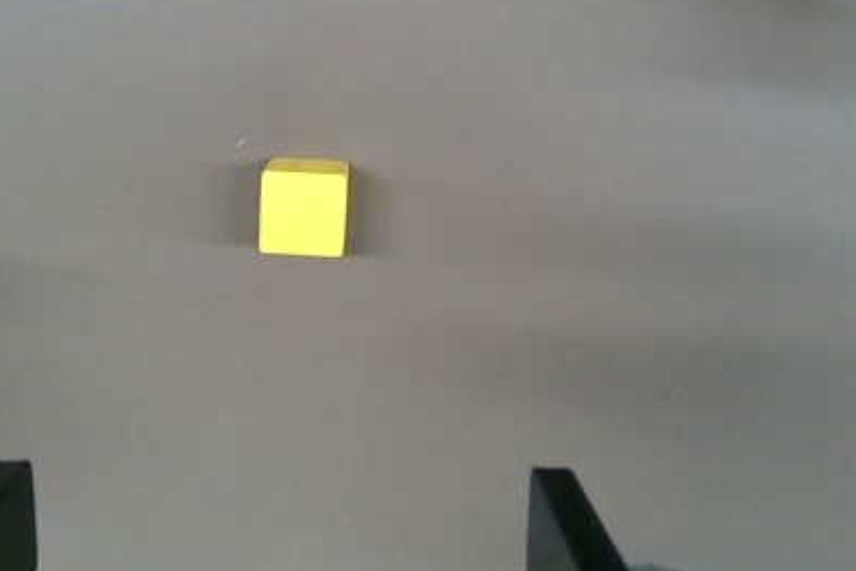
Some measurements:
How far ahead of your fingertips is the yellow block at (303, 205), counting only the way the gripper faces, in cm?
about 33 centimeters
